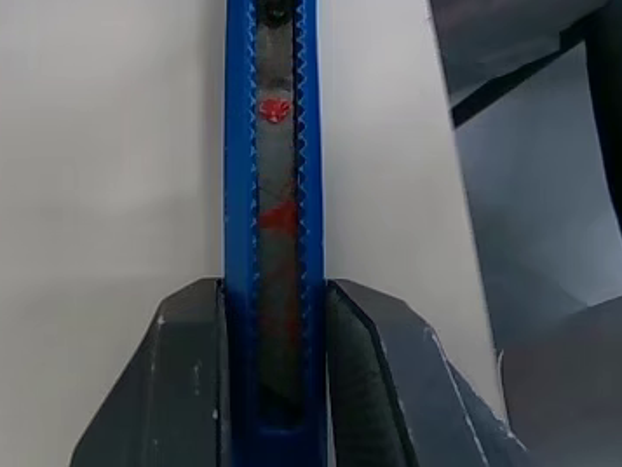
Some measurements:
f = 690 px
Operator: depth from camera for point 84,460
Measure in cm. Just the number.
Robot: 6.2
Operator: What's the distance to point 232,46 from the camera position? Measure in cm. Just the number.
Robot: 10.6
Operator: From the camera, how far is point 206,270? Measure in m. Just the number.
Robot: 0.101
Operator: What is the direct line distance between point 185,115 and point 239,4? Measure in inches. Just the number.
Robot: 0.8
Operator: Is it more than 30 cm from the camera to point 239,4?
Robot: No.
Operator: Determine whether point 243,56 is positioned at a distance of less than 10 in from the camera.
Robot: Yes.
